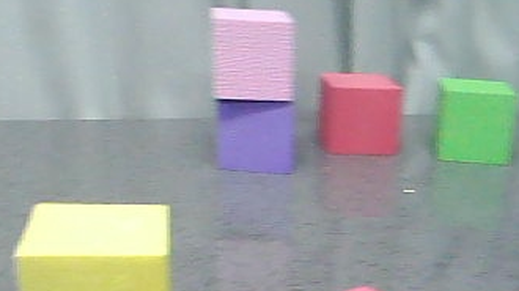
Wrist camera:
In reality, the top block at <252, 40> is 0.060 meters wide.
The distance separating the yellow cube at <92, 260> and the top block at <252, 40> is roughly 0.312 meters.
